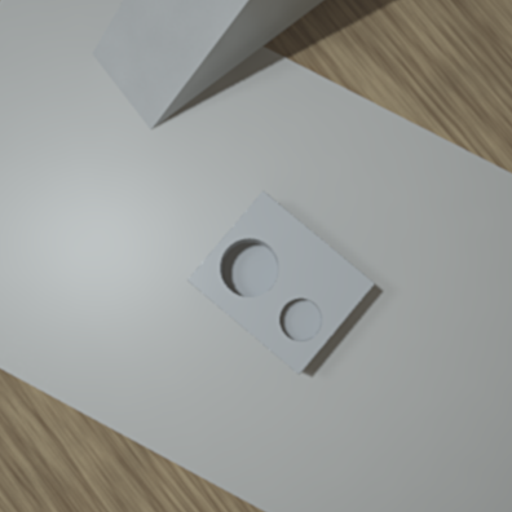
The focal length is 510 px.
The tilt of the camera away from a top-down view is 6 degrees.
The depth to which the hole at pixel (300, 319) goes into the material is 9 mm.
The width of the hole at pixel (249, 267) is 32 mm.
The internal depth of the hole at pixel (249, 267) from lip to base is 17 mm.
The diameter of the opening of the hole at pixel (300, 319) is 23 mm.
